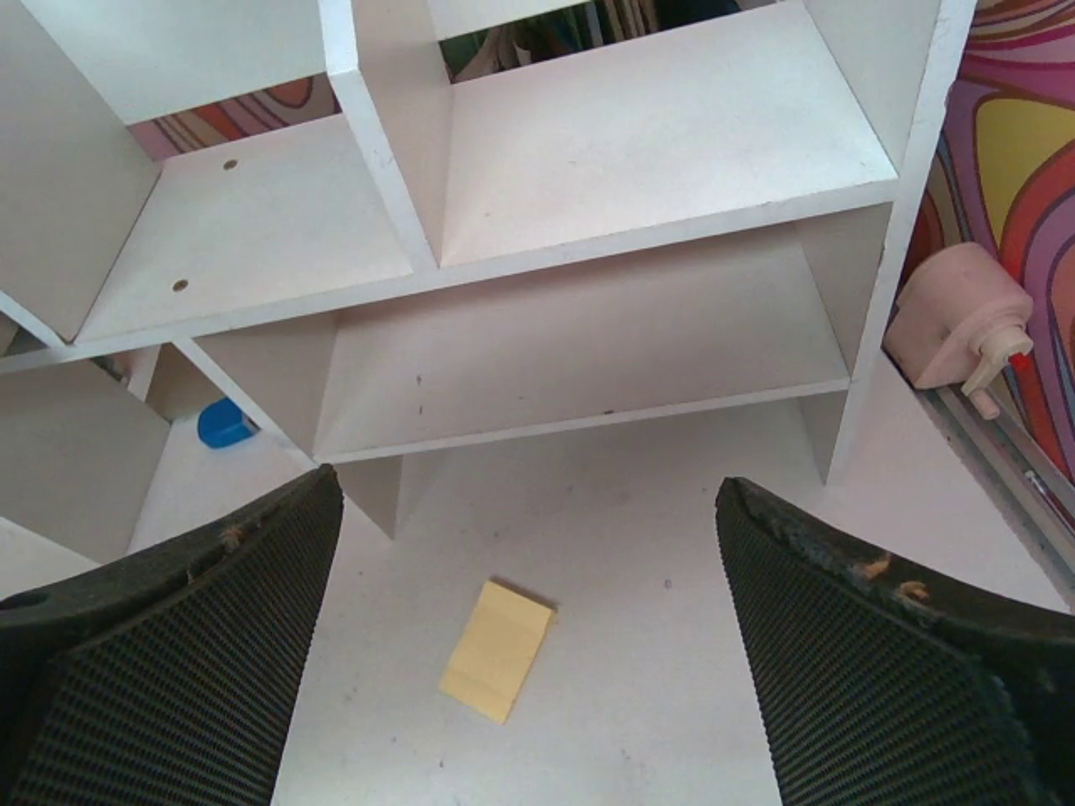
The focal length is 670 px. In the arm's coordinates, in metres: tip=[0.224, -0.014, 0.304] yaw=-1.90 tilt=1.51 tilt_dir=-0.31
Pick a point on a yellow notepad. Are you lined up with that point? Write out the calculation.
Yellow notepad: pixel (506, 630)
Where the gripper would land if lowered vertically: (657, 736)
Offset right in the picture ≈ -0.092 m
Offset up in the picture ≈ 0.065 m
Picture right, in the arm's axes = (cos(yaw), sin(yaw)) = (cos(-1.90), sin(-1.90)) = (-0.323, -0.946)
Picture up, in the arm's axes = (-sin(yaw), cos(yaw)) = (0.946, -0.323)
Move = offset right × picture right + offset up × picture up = -0.092 × (-0.323, -0.946) + 0.065 × (0.946, -0.323) = (0.091, 0.066) m
New position = tip + move = (0.224, -0.014) + (0.091, 0.066) = (0.315, 0.052) m
Length of the move = √(0.091² + 0.066²) = 0.112 m
Lined up (within 0.02 m)? 0.112 ≥ 0.02, so no
